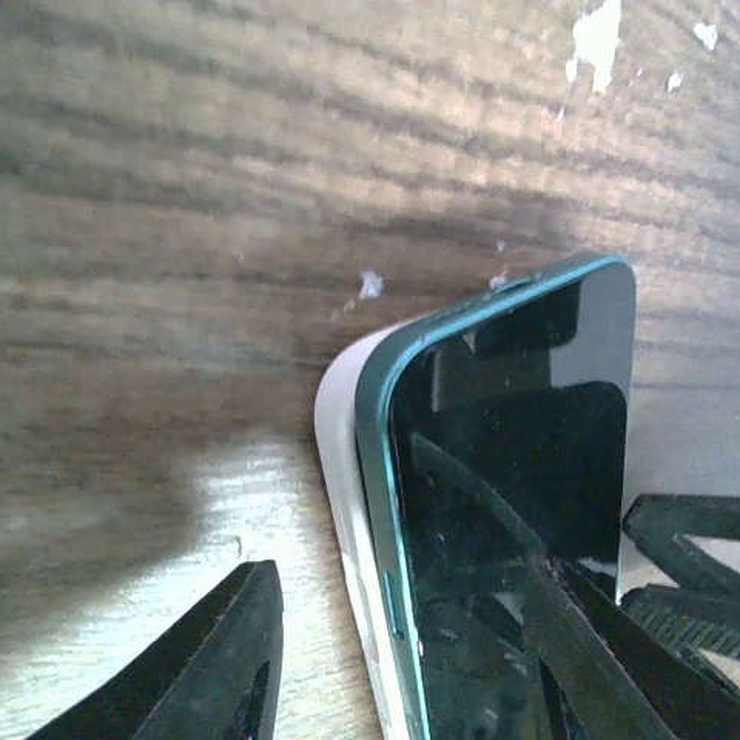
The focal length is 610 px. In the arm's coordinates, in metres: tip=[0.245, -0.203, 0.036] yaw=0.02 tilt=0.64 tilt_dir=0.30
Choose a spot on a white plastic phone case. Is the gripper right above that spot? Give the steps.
White plastic phone case: at (336, 392)
Spot straight below the gripper: (351, 551)
Gap right in the image ~ 0.002 m
Gap up in the image ~ 0.029 m
Image right, in the arm's axes = (cos(yaw), sin(yaw)) = (cos(0.02), sin(0.02)) = (1.000, 0.020)
Image up, in the arm's axes = (-sin(yaw), cos(yaw)) = (-0.020, 1.000)
Move = gap right * image right + gap up * image up = 0.002 * (1.000, 0.020) + 0.029 * (-0.020, 1.000) = (0.001, 0.029) m
New position = tip + move = (0.245, -0.203) + (0.001, 0.029) = (0.246, -0.174) m
Length of the move = sqrt(0.001**2 + 0.029**2) = 0.029 m
Lined up (within 0.02 m)? 0.029 >= 0.02, so no
